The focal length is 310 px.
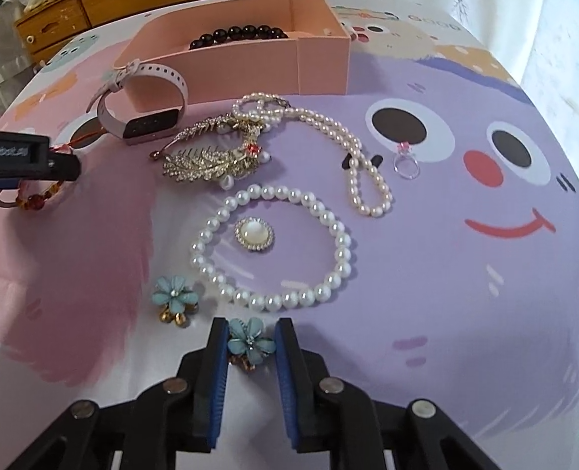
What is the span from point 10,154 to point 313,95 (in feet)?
0.659

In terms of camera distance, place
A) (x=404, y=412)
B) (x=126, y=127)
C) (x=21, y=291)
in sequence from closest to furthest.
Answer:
(x=404, y=412)
(x=21, y=291)
(x=126, y=127)

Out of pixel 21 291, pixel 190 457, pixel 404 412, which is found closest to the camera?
pixel 404 412

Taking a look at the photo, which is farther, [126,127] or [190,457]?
[126,127]

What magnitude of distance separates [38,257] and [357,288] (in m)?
0.196

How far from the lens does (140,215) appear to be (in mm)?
163

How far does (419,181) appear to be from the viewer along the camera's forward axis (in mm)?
171

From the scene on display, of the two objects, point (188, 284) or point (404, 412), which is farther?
point (188, 284)

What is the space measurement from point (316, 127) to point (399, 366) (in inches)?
5.92

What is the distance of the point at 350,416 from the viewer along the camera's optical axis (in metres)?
0.062

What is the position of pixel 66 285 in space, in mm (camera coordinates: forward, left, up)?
(141, 128, -29)

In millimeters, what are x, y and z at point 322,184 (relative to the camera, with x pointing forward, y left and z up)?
(170, -19, 28)

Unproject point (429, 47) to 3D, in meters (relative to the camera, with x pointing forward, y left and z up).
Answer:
(0.271, -0.163, 0.209)

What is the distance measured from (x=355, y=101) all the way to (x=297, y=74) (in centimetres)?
4.7

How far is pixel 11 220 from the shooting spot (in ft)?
0.549

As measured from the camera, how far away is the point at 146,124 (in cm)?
19.4

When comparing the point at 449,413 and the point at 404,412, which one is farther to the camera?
the point at 449,413

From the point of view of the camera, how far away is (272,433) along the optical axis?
10.8 centimetres

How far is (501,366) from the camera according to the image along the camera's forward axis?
116 mm

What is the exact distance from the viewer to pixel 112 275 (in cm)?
14.4

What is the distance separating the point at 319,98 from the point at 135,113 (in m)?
0.149

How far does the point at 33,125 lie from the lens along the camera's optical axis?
23.2cm

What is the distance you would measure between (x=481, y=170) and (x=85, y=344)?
26.2cm
